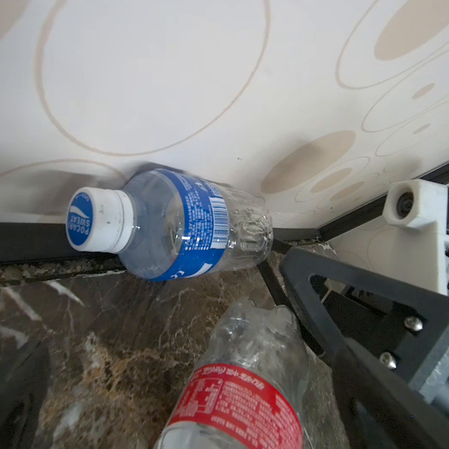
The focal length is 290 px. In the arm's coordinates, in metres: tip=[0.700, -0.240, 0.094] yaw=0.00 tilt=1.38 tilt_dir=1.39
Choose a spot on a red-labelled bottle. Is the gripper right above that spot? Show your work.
Red-labelled bottle: at (240, 390)
Where the gripper would land: (75, 404)
Gap right in the image: about 0.053 m
Gap up in the image: about 0.006 m
Image right, in the arm's axes = (cos(yaw), sin(yaw)) = (cos(0.00), sin(0.00)) = (1.000, 0.000)
Image up, in the arm's axes = (-sin(yaw), cos(yaw)) = (0.000, 1.000)
Move = gap right * image right + gap up * image up = 0.053 * (1.000, 0.000) + 0.006 * (0.000, 1.000) = (0.053, 0.006) m
Goal = tip + move = (0.700, -0.240) + (0.053, 0.006) = (0.753, -0.234) m
Length of the move = sqrt(0.053^2 + 0.006^2) = 0.053 m
Lined up (within 0.02 m)? 0.053 >= 0.02, so no
